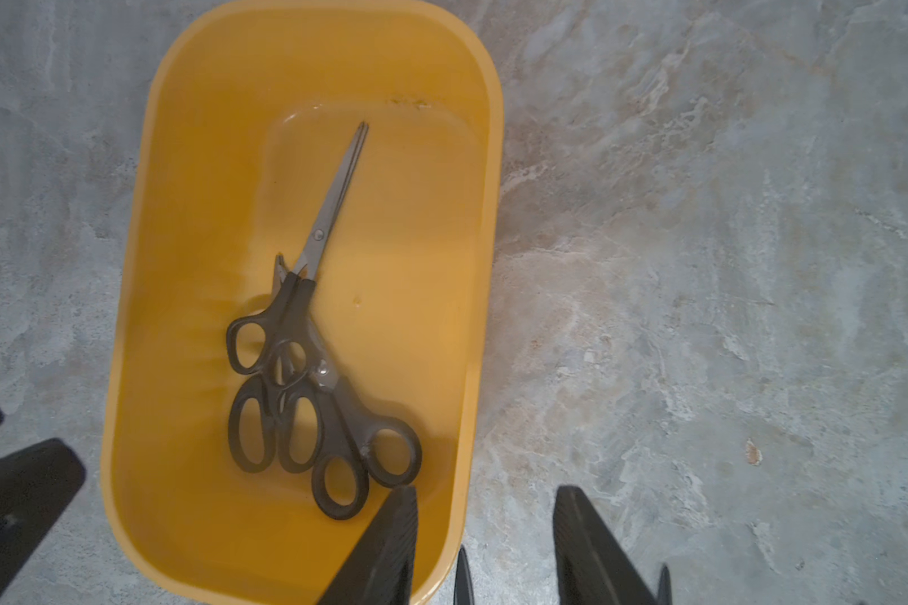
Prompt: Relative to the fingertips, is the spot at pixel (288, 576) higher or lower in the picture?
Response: In the picture, the spot at pixel (288, 576) appears lower than the fingertips.

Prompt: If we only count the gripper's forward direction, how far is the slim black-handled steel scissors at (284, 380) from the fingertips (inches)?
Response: Estimated 4.7 in.

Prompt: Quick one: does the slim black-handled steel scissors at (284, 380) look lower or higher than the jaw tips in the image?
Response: In the image, the slim black-handled steel scissors at (284, 380) appears higher than the jaw tips.

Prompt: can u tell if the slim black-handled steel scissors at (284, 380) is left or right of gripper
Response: I'd say left.

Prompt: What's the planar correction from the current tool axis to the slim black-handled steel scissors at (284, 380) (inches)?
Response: The gripper should go 4.8 in left and 2.5 in down.

